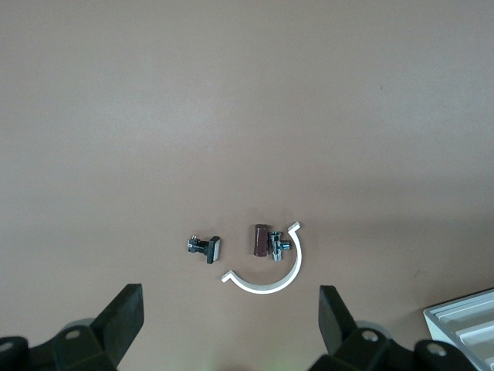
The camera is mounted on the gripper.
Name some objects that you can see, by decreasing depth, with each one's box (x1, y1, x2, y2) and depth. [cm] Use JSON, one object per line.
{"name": "white curved plastic part", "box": [222, 222, 302, 294], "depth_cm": 62.1}
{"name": "dark brown cylinder", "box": [254, 224, 270, 257], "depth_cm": 60.0}
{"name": "white plastic tray", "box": [424, 289, 494, 371], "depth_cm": 58.3}

